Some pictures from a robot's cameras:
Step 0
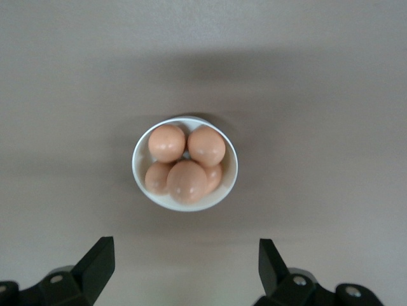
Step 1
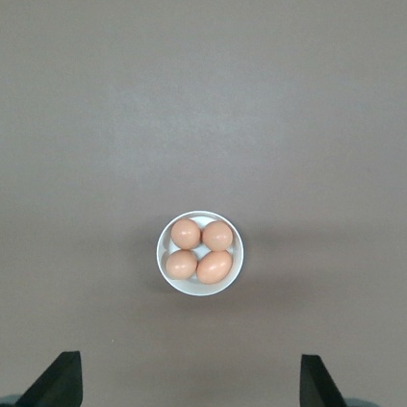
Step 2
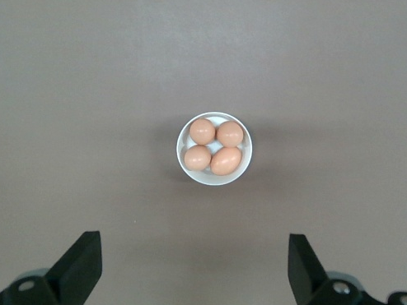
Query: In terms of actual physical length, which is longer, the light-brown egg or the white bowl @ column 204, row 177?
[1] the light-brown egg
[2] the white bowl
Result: 2
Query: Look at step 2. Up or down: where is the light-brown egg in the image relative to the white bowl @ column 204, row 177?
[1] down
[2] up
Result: 2
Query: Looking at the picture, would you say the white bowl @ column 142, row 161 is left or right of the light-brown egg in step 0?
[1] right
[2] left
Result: 2
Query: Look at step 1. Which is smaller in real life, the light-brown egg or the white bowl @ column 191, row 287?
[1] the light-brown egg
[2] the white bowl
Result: 1
